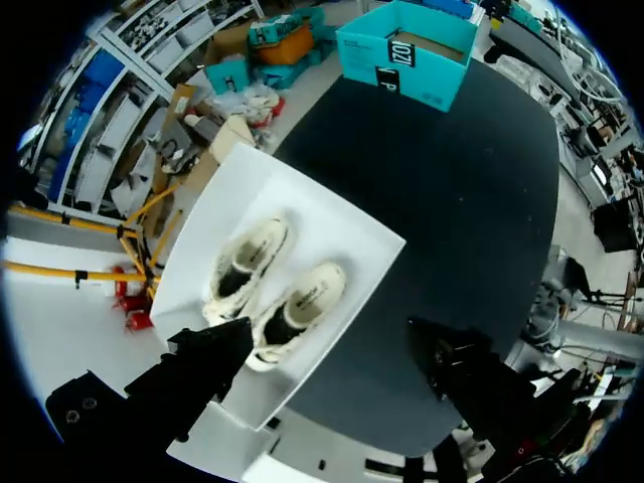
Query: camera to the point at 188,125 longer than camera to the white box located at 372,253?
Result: yep
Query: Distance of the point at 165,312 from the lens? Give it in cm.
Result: 33 cm, roughly.
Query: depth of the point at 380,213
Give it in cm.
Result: Close to 38 cm.
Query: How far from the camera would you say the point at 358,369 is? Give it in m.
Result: The depth is 0.36 m.
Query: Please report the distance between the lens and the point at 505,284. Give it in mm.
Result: 321 mm or so.
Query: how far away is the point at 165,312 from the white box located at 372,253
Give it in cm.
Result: Looks like 44 cm.
